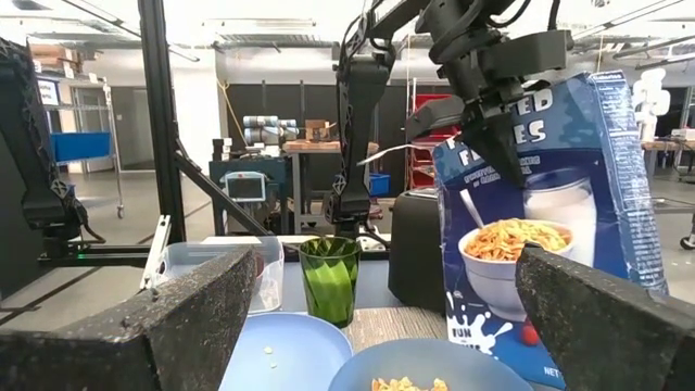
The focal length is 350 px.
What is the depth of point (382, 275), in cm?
66.2
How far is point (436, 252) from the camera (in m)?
0.501
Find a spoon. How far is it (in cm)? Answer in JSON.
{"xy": [467, 199], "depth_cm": 36.8}
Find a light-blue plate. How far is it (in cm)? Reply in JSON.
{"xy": [310, 347], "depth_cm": 43.0}
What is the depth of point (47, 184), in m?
0.654
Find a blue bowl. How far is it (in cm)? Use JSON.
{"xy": [426, 360], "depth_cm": 35.3}
